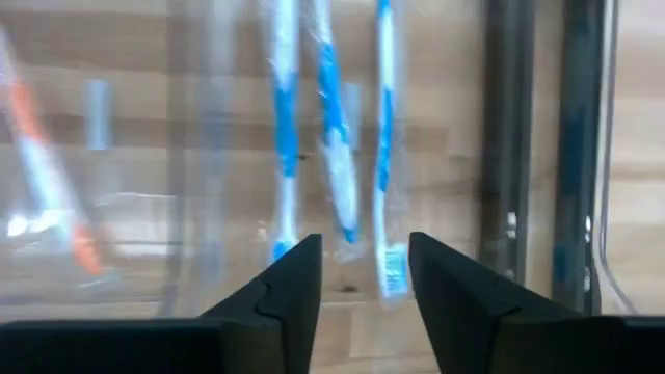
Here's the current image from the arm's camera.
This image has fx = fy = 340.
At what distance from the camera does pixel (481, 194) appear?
I'd say 223 millimeters.
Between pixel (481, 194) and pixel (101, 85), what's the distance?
240 millimeters
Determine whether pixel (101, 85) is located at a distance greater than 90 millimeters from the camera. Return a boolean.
true
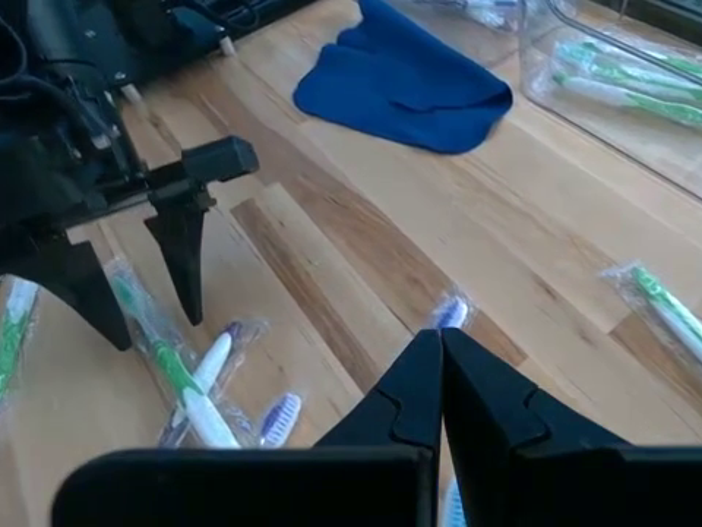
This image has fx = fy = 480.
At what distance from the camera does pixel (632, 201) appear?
I'd say 307 millimeters.
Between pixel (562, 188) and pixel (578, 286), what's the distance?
82 millimeters
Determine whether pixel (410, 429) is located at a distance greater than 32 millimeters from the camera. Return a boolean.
true
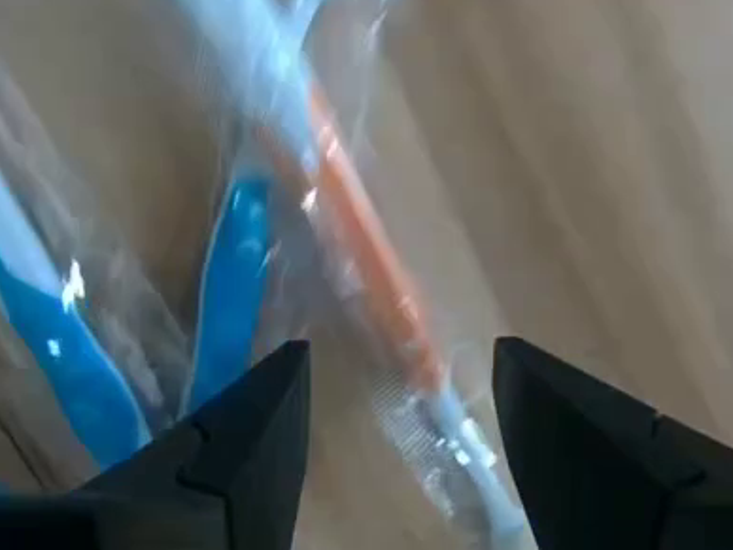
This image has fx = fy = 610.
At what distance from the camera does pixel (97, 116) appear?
I'd say 108 millimeters.
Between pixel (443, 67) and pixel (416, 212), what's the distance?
28 millimeters
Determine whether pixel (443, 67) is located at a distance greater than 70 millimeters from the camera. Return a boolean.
true
